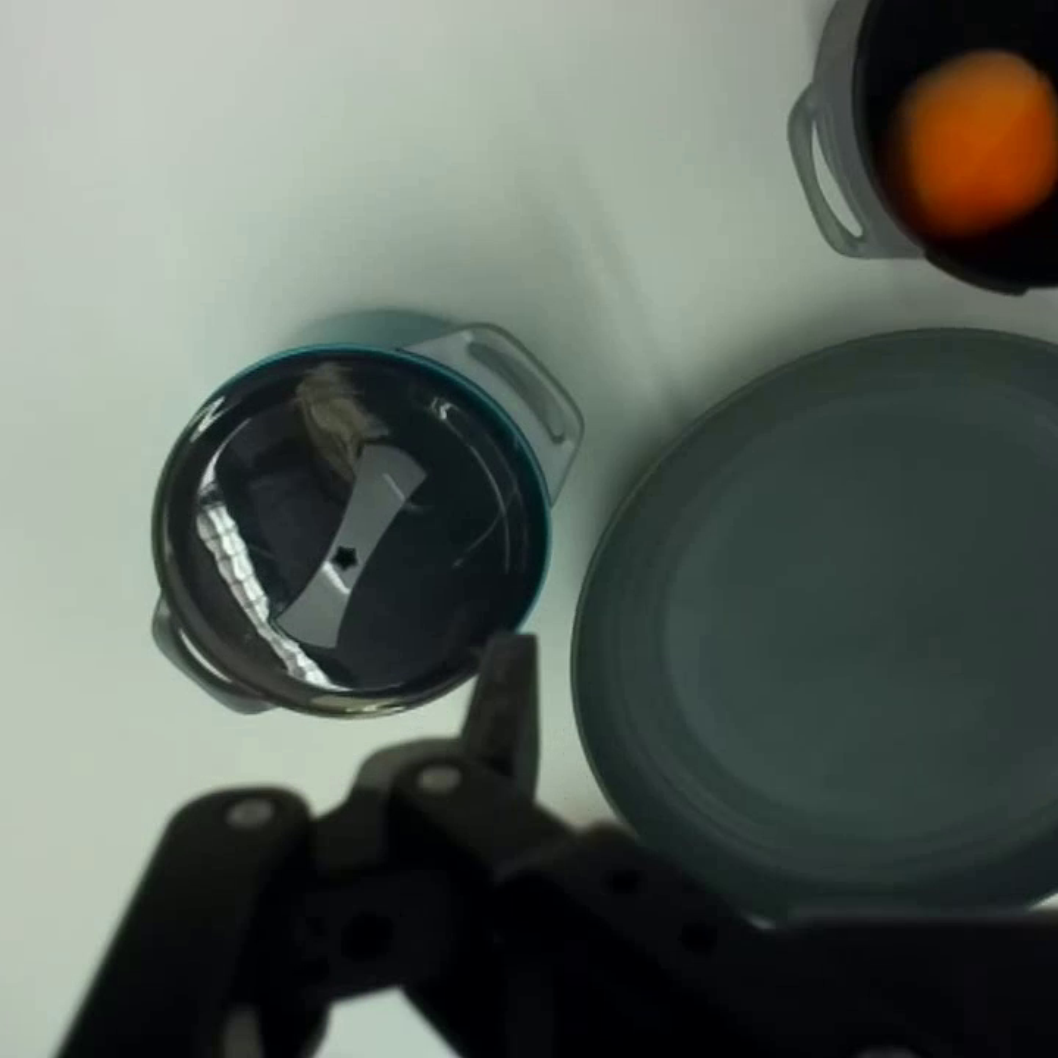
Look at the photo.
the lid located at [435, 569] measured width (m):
0.114
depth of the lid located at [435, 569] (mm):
320
